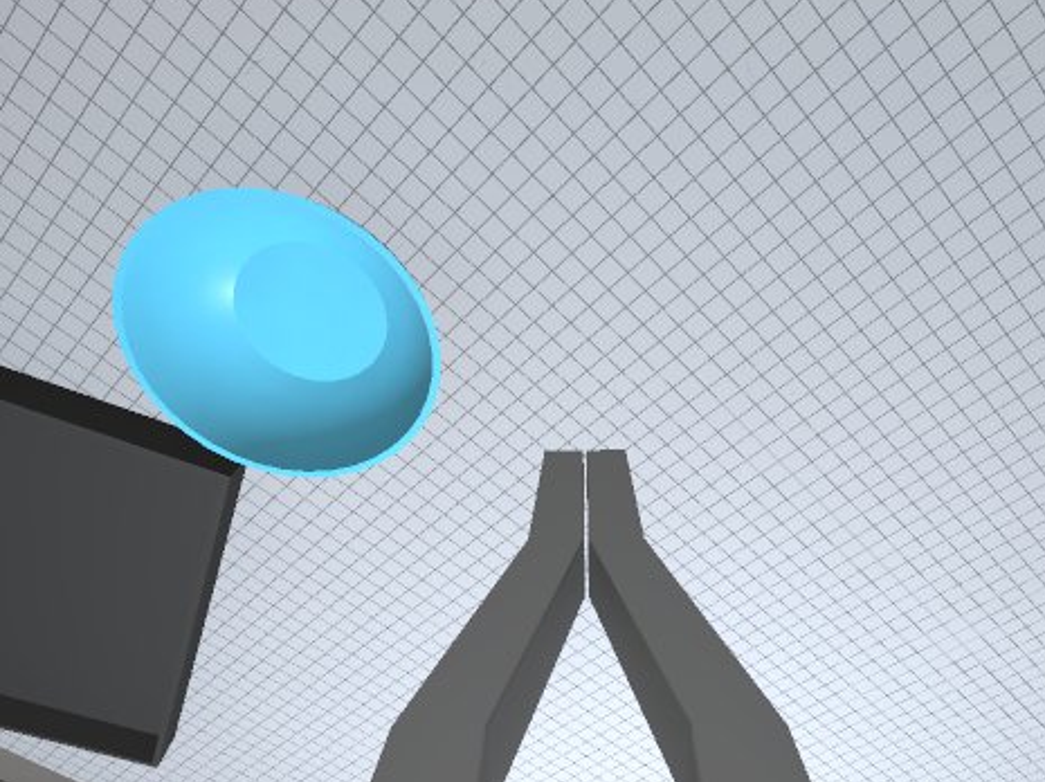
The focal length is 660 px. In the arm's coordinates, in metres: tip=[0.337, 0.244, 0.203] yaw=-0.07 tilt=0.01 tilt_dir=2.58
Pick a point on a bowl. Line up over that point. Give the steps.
Bowl: pixel (277, 331)
Going straight down, the gripper lands at: (586, 310)
Offset right in the picture ≈ -0.122 m
Offset up in the picture ≈ -0.007 m
Picture right, in the arm's axes = (cos(yaw), sin(yaw)) = (cos(-0.07), sin(-0.07)) = (0.998, -0.070)
Picture up, in the arm's axes = (-sin(yaw), cos(yaw)) = (0.070, 0.998)
Move = offset right × picture right + offset up × picture up = -0.122 × (0.998, -0.070) + (-0.007) × (0.070, 0.998) = (-0.122, 0.002) m
Goal = tip + move = (0.337, 0.244) + (-0.122, 0.002) = (0.215, 0.246) m
Distance to move = √((-0.122)² + 0.002²) = 0.122 m
Lined up already (within 0.02 m)? 0.122 ≥ 0.02, so no
